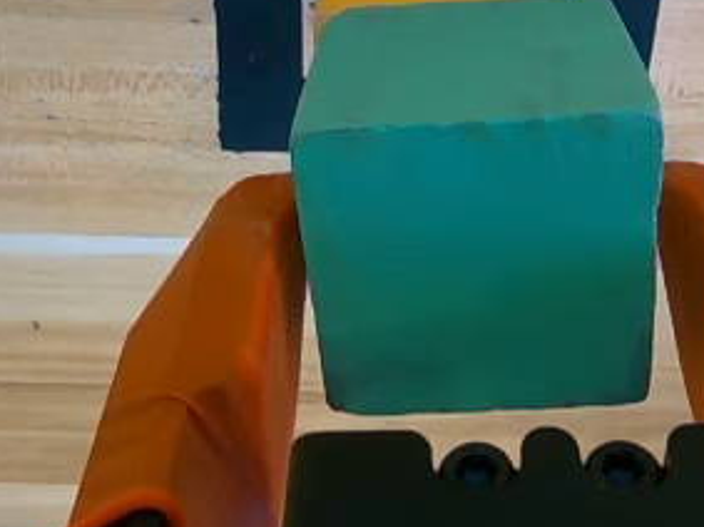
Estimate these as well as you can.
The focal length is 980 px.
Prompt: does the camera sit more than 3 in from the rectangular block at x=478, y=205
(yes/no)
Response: yes

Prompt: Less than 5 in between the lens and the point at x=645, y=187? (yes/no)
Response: yes

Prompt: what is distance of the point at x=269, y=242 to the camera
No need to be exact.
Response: around 5 in

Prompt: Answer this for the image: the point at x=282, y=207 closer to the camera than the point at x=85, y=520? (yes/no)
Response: no

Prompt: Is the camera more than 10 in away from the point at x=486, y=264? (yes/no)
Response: no

